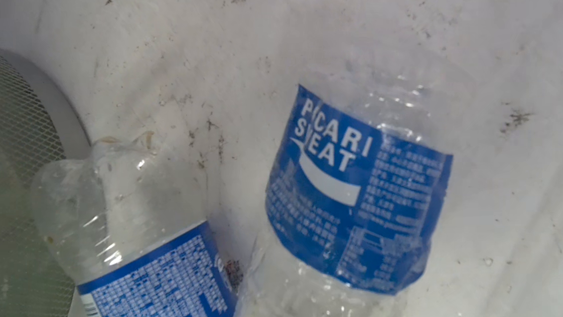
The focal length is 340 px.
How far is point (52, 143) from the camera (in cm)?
18.1
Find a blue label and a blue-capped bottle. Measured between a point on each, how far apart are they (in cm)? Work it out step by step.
Blue label: pixel (356, 184), depth: about 10.0 cm
Blue-capped bottle: pixel (117, 204), depth: about 13.8 cm
Offset across the image: about 9.6 cm
Depth offset = 13.8 - 10.0 = 3.8 cm
Total distance = sqrt(offset across the image^2 + depth offset^2) = sqrt(9.6^2 + 3.8^2) = 10.3 cm
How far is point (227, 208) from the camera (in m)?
0.181
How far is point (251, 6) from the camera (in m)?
0.174
